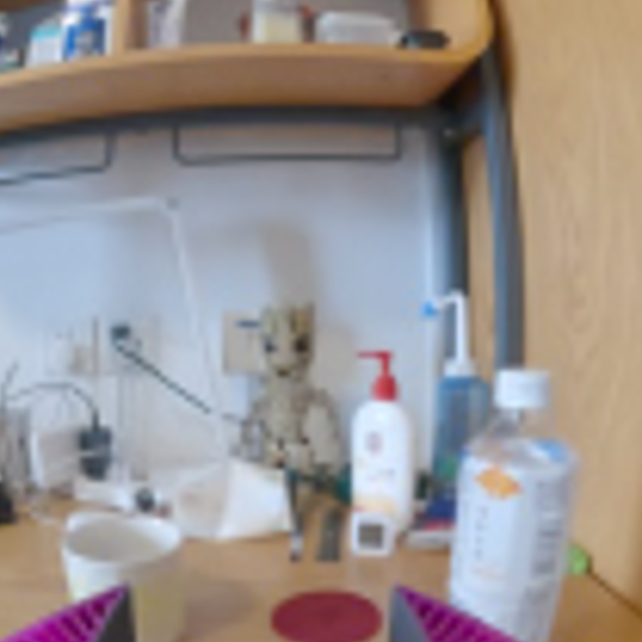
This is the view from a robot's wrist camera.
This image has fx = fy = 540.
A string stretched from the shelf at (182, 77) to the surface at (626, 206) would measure 465 millimeters.
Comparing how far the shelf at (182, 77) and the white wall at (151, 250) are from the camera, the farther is the white wall.
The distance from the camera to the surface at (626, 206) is 392 millimeters.
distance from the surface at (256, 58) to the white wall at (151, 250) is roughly 337 millimeters
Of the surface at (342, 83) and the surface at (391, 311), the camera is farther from the surface at (391, 311).
